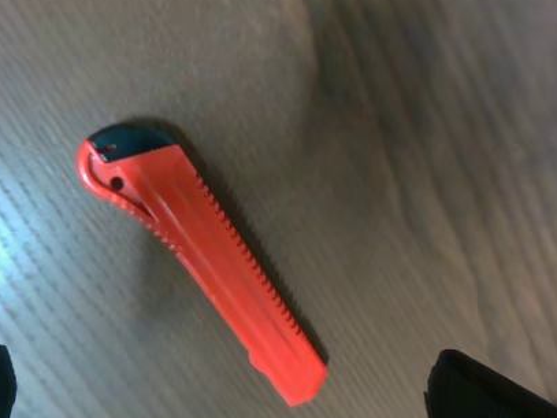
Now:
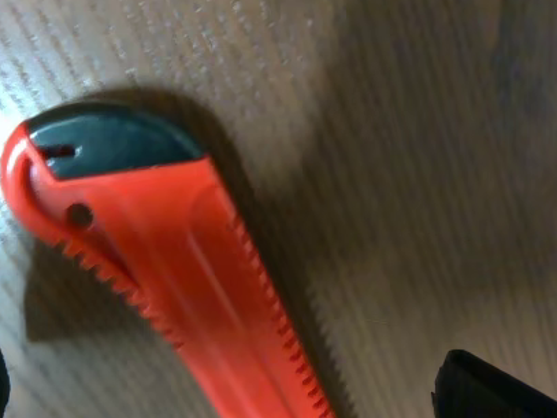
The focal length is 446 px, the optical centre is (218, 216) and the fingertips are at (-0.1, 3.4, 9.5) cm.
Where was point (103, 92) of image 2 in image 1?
[120, 122]
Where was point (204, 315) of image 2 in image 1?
[189, 232]
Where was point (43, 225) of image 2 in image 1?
[99, 189]
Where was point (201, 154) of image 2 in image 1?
[174, 143]
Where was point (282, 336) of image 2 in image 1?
[239, 246]
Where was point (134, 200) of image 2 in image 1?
[144, 168]
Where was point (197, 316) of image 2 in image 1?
[185, 232]
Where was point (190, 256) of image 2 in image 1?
[176, 197]
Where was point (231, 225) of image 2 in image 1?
[195, 178]
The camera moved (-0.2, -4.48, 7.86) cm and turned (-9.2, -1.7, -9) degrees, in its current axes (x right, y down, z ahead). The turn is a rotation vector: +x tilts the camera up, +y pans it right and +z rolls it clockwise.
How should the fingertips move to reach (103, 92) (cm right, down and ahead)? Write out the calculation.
Same point in image 1: (120, 122)
Lens distortion: small
With the camera's turn undone = (120, 122) rotated by (9.2, 1.7, 9) degrees = (151, 31)
Shift in y = 31 - 92 = -61 px
Pixels from centre = 31 - 216 = -185 px
Depth = (focal length * move down - pixels from centre * move ahead) / shift = (446 * (-4.48) - (-185) * 7.86) / (-61) = (-1998.08 - (-1454.1)) / (-61) = -543.98 / (-61) = 8.9 cm
Right of the camera = (x - centre x) * depth / focal length = (103 - 218) * 8.9 / 446 = -2.3 cm
Down from the camera = (y - centre y) * depth / focal length = (92 - 216) * 8.9 / 446 = -2.5 cm
From the fingertips = (right, down, depth) - fingertips = (-2.3, -2.5, 8.9) - (-0.1, 3.4, 9.5) = (-2.2, -5.9, -0.6) cm
Between the fingers? no
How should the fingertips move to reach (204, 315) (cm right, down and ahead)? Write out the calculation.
Same point in image 1: (189, 232)
Lens distortion: small
With the camera's turn undone = (189, 232) rotated by (9.2, 1.7, 9) degrees = (206, 157)
Shift in y = 157 - 315 = -158 px
Pixels from centre = 157 - 216 = -59 px
Depth = (focal length * move down - pixels from centre * move ahead) / shift = (446 * (-4.48) - (-59) * 7.86) / (-158) = (-1998.08 - (-463.74)) / (-158) = -1534.34 / (-158) = 9.7 cm
Right of the camera = (x - centre x) * depth / focal length = (204 - 218) * 9.7 / 446 = -0.3 cm
Down from the camera = (y - centre y) * depth / focal length = (315 - 216) * 9.7 / 446 = 2.2 cm
From the fingertips = (right, down, depth) - fingertips = (-0.3, 2.2, 9.7) - (-0.1, 3.4, 9.5) = (-0.2, -1.2, 0.2) cm
Between the fingers? maybe
